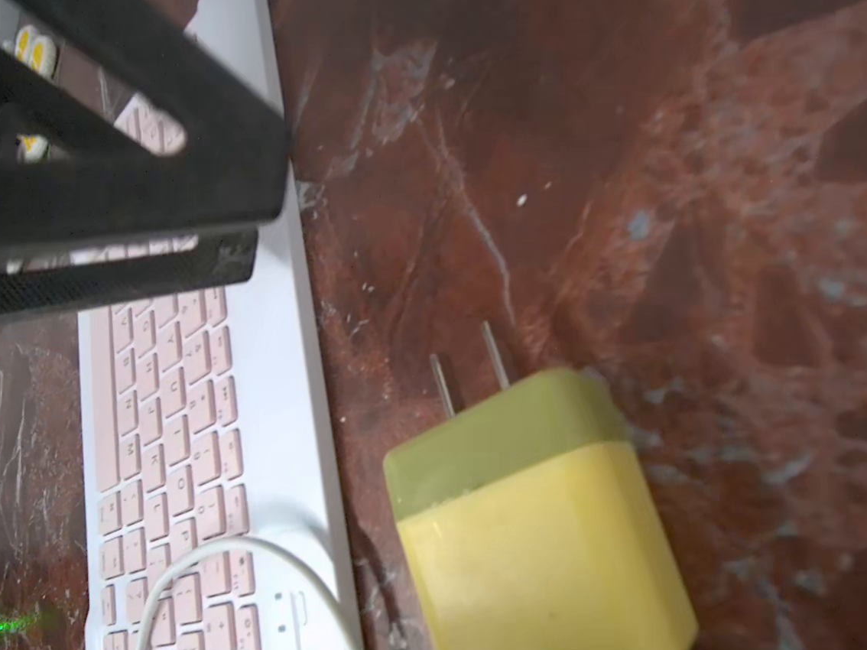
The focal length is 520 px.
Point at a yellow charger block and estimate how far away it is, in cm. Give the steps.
Position in the image: (557, 612)
Opposite edges: (419, 594), (655, 508)
Size in pixels = √((655 - 419)² + (594 - 508)²) = 251 px
Actual size ≈ 4.1 cm
Distance = focal length × actual size / size in pixels = 520 × 4.1 / 251 = 8.5 cm
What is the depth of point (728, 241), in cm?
9.1
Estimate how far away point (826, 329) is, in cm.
8.2
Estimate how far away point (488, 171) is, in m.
0.122
